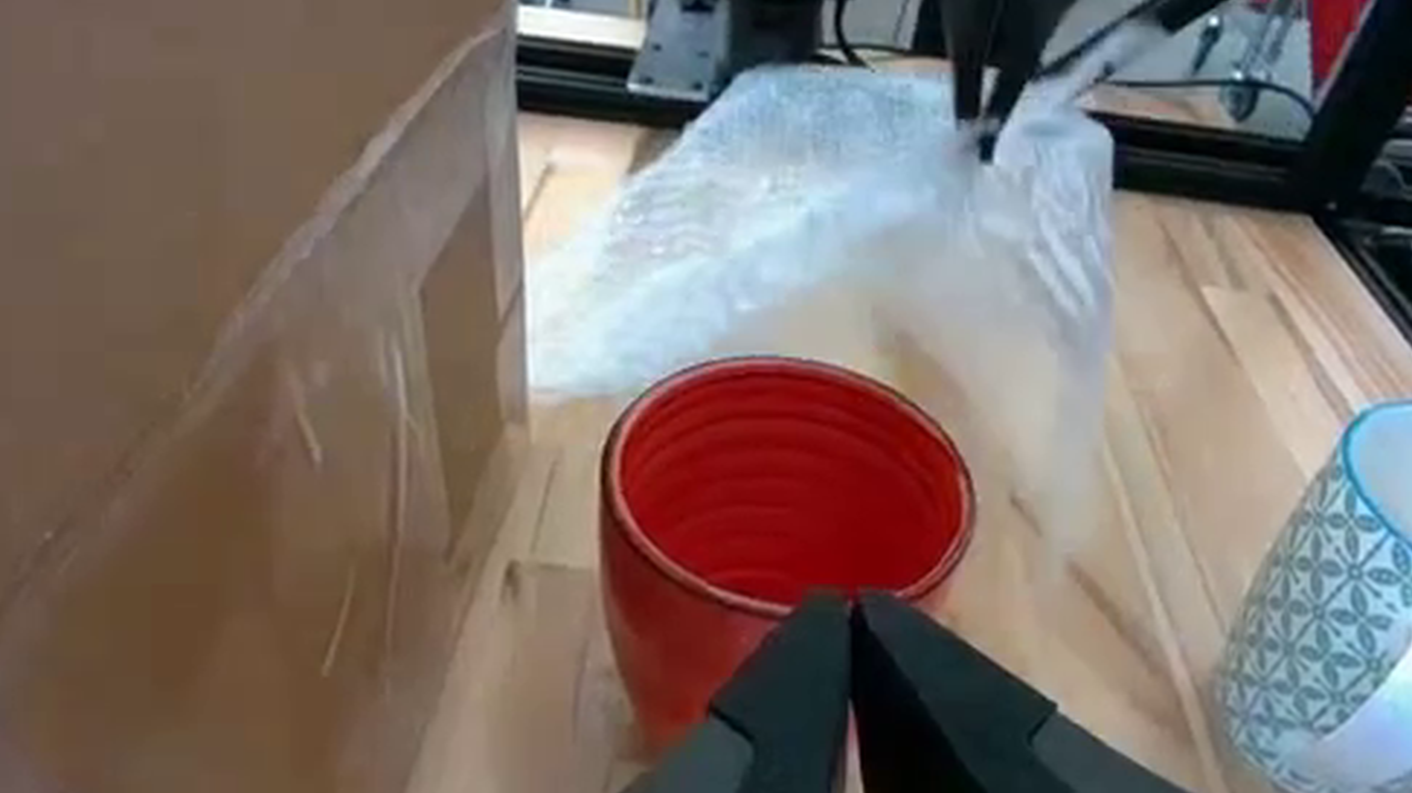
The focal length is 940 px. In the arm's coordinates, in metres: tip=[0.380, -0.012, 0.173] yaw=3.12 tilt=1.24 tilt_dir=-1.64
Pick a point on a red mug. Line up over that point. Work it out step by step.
Red mug: pixel (785, 501)
Where the gripper would land: below the image
Gap right in the image ≈ 0.007 m
Gap up in the image ≈ 0.127 m
Image right, in the arm's axes = (cos(yaw), sin(yaw)) = (cos(3.12), sin(3.12)) = (-1.000, 0.022)
Image up, in the arm's axes = (-sin(yaw), cos(yaw)) = (-0.022, -1.000)
Move = gap right × image right + gap up × image up = 0.007 × (-1.000, 0.022) + 0.127 × (-0.022, -1.000) = (-0.010, -0.127) m
New position = tip + move = (0.380, -0.012) + (-0.010, -0.127) = (0.370, -0.139) m
Distance to move = √((-0.010)² + (-0.127)²) = 0.127 m
Lined up before the move (within 0.02 m)? 0.127 ≥ 0.02, so no
